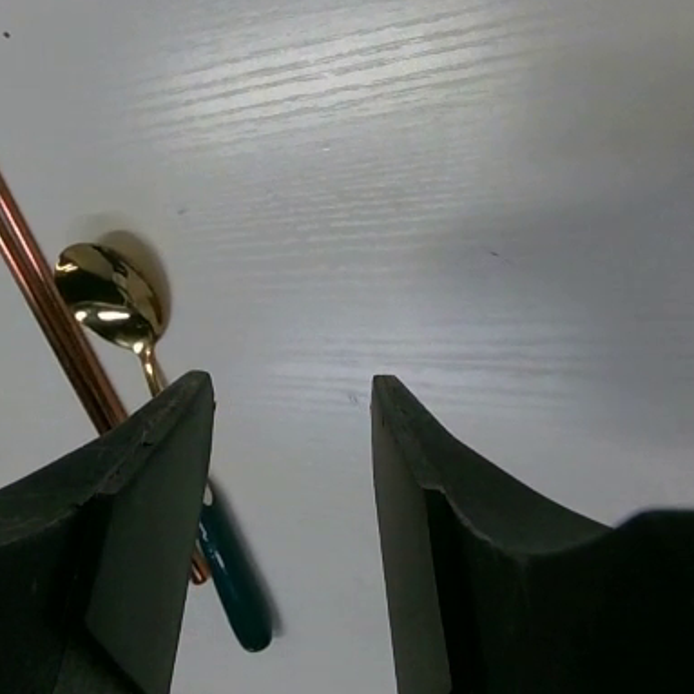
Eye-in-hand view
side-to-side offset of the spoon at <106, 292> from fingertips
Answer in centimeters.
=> The off-center distance of the spoon at <106, 292> from the gripper centerline is 6.8 cm to the left.
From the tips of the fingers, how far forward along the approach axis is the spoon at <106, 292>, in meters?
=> Along where the gripper points, the separation between its tips and the spoon at <106, 292> is 0.078 m.
